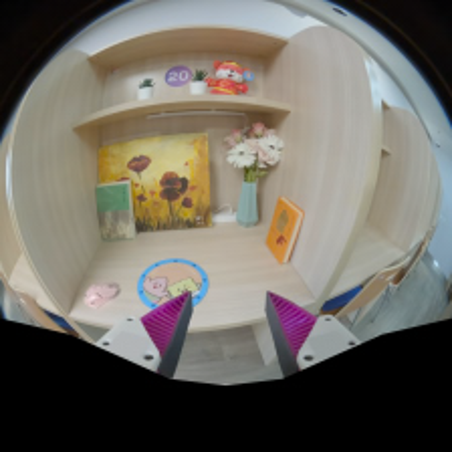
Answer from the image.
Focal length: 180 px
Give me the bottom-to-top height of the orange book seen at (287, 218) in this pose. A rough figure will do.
Its top is 0.19 m up.
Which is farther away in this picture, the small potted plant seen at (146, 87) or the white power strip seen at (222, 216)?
I'd go with the white power strip.
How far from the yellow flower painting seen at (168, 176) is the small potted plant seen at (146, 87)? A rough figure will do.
Looks like 0.37 m.
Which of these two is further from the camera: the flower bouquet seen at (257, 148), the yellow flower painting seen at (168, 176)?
Farther: the yellow flower painting
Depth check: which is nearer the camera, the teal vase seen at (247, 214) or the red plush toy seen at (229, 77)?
It looks like the red plush toy is nearer.
